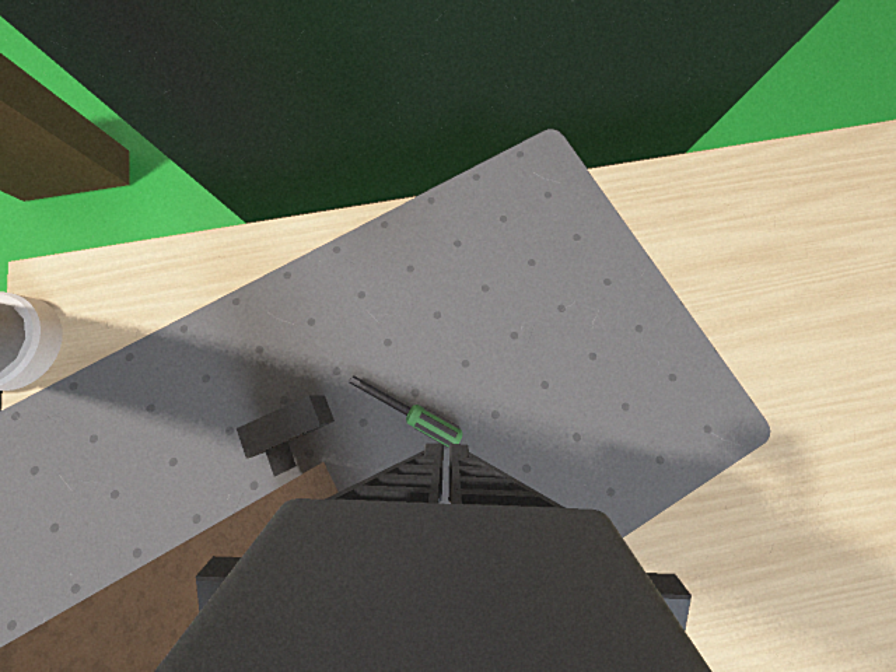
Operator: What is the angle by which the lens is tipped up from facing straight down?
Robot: About 10°.
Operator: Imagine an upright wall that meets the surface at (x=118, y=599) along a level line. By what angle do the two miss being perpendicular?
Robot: About 90°.
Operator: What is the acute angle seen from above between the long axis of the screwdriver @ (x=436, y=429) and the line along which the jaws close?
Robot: About 27°.
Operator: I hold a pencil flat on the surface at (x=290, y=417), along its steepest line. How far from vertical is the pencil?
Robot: About 90°.
